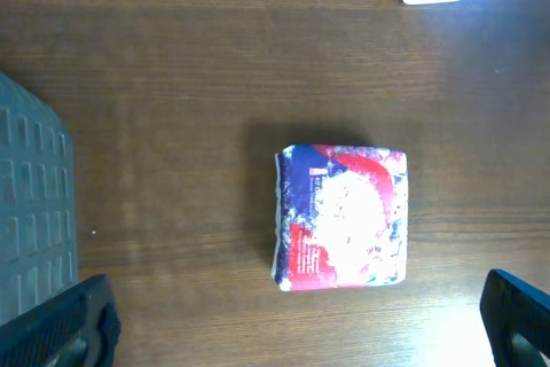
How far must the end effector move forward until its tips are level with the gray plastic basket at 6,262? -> About 10.7 cm.
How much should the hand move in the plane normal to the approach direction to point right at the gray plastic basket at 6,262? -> You'd move 18.3 cm to the left and 8.5 cm down.
